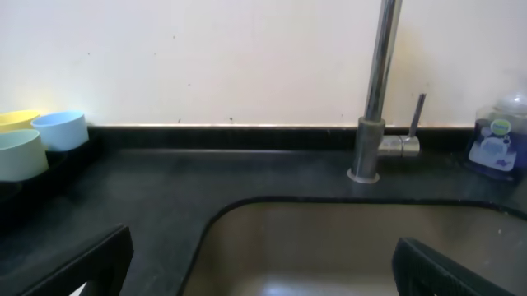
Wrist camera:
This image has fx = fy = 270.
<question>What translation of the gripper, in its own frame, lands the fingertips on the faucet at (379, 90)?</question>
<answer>15.4 centimetres to the right, 2.8 centimetres down and 29.3 centimetres forward</answer>
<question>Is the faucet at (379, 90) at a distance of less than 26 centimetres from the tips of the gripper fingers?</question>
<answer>no</answer>
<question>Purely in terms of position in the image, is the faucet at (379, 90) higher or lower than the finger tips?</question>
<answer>higher</answer>
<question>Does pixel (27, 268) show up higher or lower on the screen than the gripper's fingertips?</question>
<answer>lower</answer>
